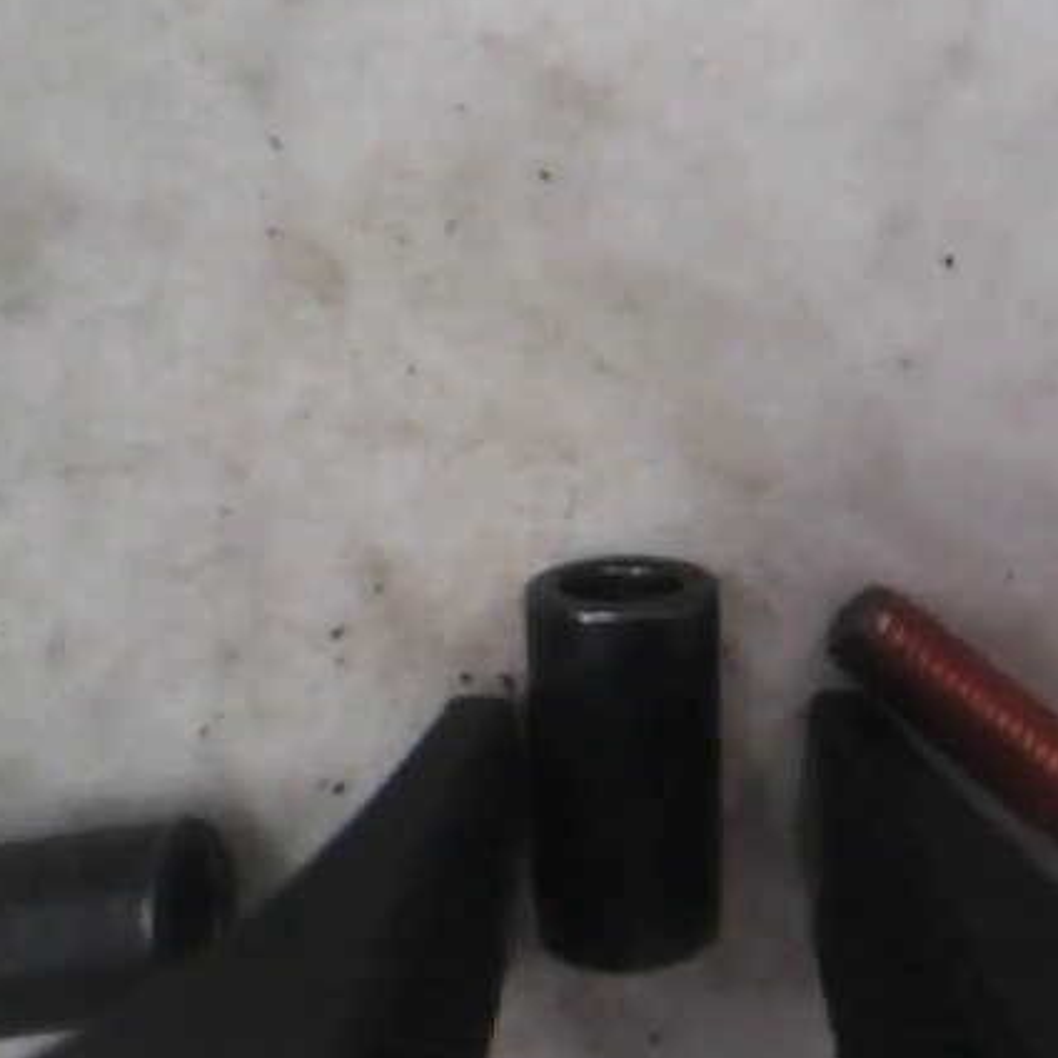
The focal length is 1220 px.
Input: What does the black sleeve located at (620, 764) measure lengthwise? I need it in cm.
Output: 3.7cm or so.
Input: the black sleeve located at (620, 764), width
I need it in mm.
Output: 17mm
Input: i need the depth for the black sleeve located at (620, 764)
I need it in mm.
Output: 107mm or so.
